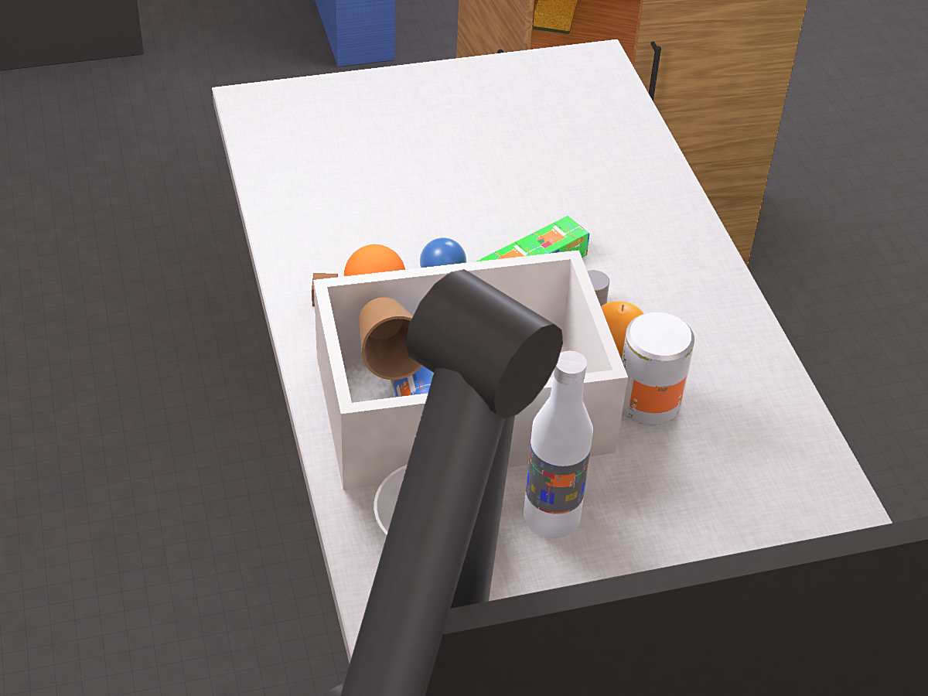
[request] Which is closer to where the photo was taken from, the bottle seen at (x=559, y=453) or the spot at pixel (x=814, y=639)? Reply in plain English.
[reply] Between the bottle seen at (x=559, y=453) and the spot at pixel (x=814, y=639), the one that comes first in depth is the spot at pixel (x=814, y=639).
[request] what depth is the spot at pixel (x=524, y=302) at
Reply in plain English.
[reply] As far as I can tell, the spot at pixel (x=524, y=302) is 1.77 meters from the camera.
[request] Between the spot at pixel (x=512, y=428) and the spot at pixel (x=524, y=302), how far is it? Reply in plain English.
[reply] The actual distance between the spot at pixel (x=524, y=302) and the spot at pixel (x=512, y=428) is close to 0.70 meters.
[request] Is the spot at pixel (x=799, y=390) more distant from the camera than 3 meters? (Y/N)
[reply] N
